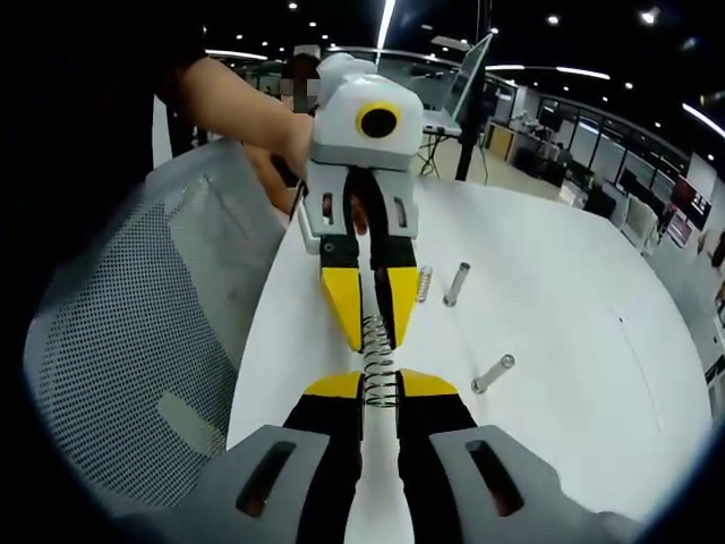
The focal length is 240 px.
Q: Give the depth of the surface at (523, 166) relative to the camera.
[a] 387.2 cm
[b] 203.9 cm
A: a
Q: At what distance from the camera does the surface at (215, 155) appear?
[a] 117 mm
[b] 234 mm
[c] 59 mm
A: b
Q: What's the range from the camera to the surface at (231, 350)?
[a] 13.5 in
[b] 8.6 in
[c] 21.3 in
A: b
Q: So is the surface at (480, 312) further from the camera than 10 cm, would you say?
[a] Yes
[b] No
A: a
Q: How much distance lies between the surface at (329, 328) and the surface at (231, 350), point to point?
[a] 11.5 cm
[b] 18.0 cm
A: a
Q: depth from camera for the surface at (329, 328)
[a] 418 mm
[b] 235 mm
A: b
